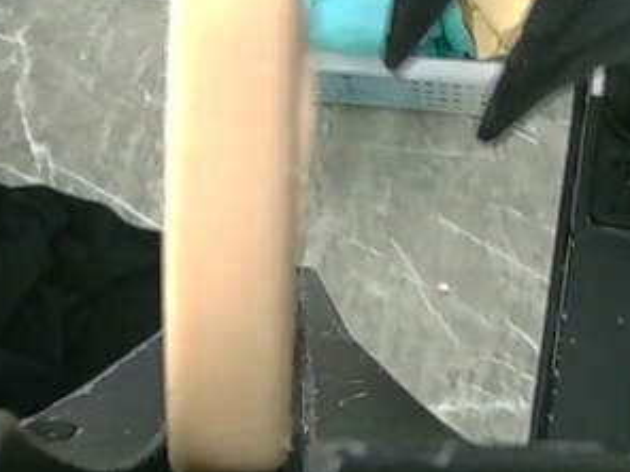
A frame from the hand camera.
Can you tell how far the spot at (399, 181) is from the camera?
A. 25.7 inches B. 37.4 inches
A.
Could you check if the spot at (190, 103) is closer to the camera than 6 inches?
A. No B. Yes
B.
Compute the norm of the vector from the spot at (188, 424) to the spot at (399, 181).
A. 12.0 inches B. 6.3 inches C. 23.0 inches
C.
